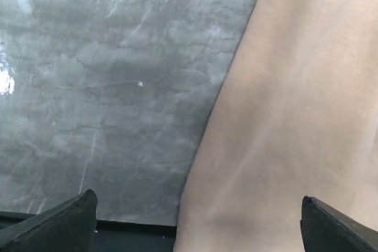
What's the distance between the gripper's fingertips and the tan cloth @ column 350, row 103?
A: 13.4 centimetres
B: 49.5 centimetres
C: 32.0 centimetres
D: 20.7 centimetres
Answer:
A
